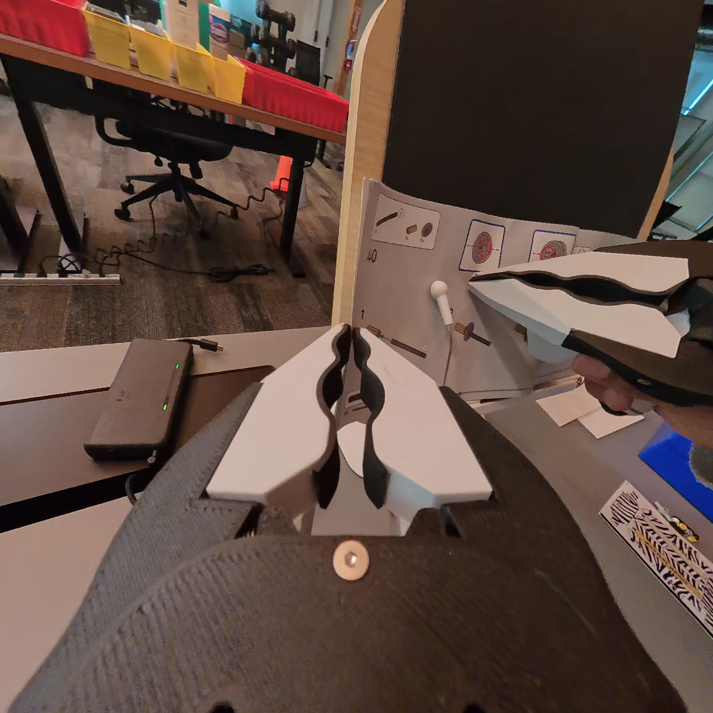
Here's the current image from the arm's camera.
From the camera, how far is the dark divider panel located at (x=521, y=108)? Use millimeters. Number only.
170
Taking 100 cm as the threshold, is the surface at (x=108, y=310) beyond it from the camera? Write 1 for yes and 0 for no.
1
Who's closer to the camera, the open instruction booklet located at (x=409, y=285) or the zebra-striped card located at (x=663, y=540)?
open instruction booklet
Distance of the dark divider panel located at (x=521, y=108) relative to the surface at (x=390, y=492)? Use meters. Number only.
0.217
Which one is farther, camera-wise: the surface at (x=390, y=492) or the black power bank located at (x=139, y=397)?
black power bank located at (x=139, y=397)
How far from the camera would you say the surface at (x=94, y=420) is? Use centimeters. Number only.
27.2
